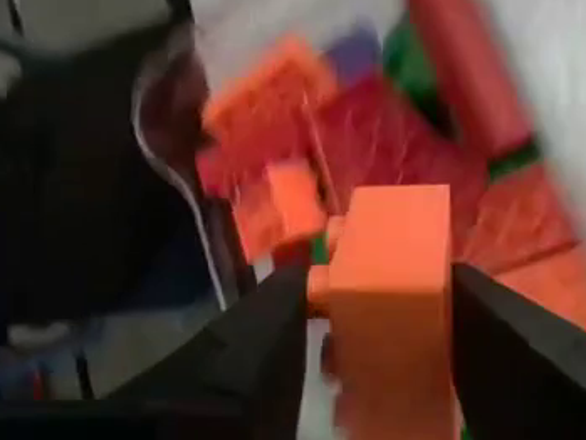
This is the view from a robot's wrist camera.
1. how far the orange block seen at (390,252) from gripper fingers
0.018 m
